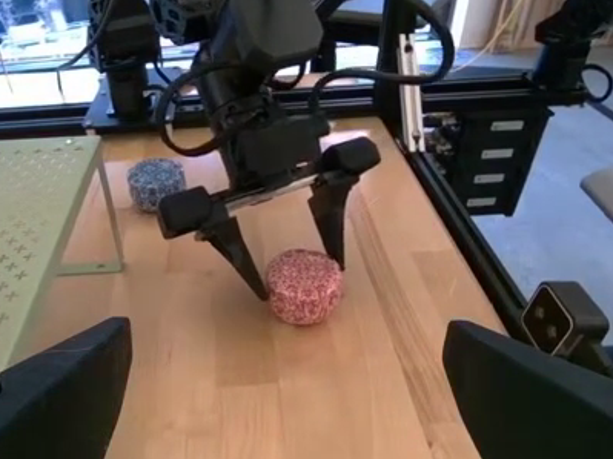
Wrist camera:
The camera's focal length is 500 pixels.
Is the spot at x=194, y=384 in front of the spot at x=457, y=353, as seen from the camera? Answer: No.
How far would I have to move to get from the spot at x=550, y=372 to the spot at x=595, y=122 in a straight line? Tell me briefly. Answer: Roughly 316.2 centimetres.
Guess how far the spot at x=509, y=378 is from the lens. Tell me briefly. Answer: The camera is 8.8 centimetres from the spot at x=509, y=378.
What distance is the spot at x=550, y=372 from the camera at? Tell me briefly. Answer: The depth is 8.3 centimetres.
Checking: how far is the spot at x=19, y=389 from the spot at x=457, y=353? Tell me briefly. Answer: roughly 8.2 centimetres
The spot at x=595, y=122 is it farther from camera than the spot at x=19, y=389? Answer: Yes.
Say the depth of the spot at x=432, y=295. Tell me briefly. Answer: Around 46.0 centimetres.
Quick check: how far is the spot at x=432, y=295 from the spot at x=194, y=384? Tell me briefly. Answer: About 22.5 centimetres, straight-line.
